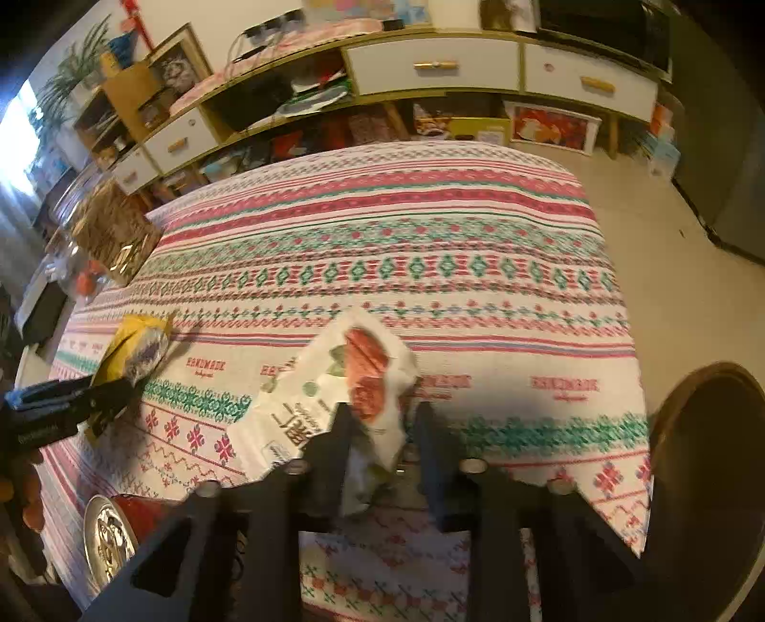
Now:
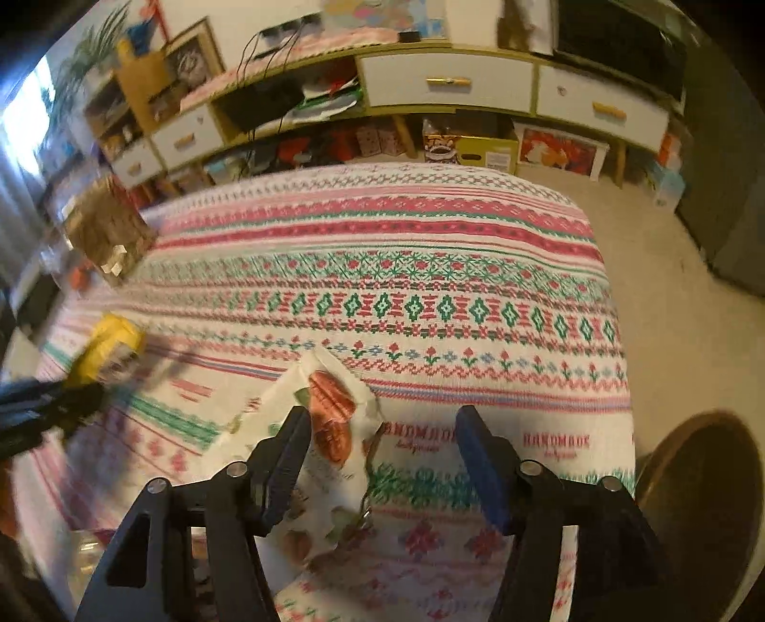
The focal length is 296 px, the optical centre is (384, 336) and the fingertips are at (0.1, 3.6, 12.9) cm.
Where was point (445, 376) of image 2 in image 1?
[452, 327]
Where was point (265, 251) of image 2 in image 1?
[270, 232]
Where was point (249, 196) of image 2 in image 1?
[250, 185]
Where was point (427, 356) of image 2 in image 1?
[432, 310]
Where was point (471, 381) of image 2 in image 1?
[476, 329]
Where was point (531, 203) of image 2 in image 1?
[522, 170]
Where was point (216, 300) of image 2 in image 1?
[226, 281]
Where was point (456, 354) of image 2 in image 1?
[460, 306]
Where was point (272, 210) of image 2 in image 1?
[273, 195]
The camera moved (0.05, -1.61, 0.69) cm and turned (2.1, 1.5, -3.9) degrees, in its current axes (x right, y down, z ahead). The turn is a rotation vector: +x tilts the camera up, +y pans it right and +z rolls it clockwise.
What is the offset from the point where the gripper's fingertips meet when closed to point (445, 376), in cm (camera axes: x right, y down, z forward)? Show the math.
In image 1: (452, 327)
Lens distortion: small
Without the rotation = (452, 327) rotated by (-2.1, -1.5, 3.9) degrees = (444, 342)
Disparity in y = 342 - 376 = -34 px
Pixels from centre = 342 - 336 = 6 px
Depth = (focal length * move down - pixels from centre * move ahead) / disparity = (296 * (-1.61) - 6 * 0.69) / (-34) = (-476.56 - 4.14) / (-34) = -480.7 / (-34) = 14.1 cm
Right of the camera = (x - centre x) * depth / focal length = (445 - 384) * 14.1 / 296 = 2.9 cm
Down from the camera = (y - centre y) * depth / focal length = (376 - 336) * 14.1 / 296 = 1.9 cm
Offset = (right, down, depth) - fingertips = (2.9, 1.9, 14.1) - (0.1, 3.6, 12.9) = (2.8, -1.7, 1.2) cm
Between the fingers? no
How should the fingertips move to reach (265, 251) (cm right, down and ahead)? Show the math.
In image 1: (270, 232)
Lens distortion: too large to triangulate
Estimated depth ≈ 20.4 cm
Right of the camera ≈ -9.0 cm
Down from the camera ≈ -6.4 cm
Offset = (right, down, depth) - fingertips = (-9.0, -6.4, 20.4) - (0.1, 3.6, 12.9) = (-9.1, -10.0, 7.5) cm
Between the fingers? no
